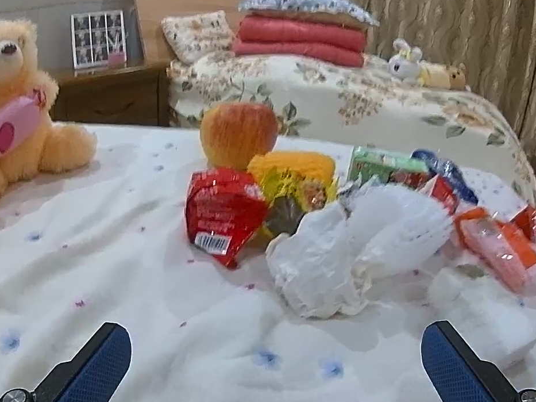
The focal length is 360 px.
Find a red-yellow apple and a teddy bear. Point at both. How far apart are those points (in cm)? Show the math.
Red-yellow apple: at (237, 131), depth: about 36.8 cm
Teddy bear: at (406, 64), depth: about 126.5 cm
Difference across the image: about 79.4 cm
Depth difference = 126.5 - 36.8 = 89.7 cm
Distance = sqrt(difference across the image^2 + depth difference^2) = sqrt(79.4^2 + 89.7^2) = 119.8 cm
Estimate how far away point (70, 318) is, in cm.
18.8
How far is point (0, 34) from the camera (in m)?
0.260
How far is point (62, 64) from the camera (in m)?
1.238
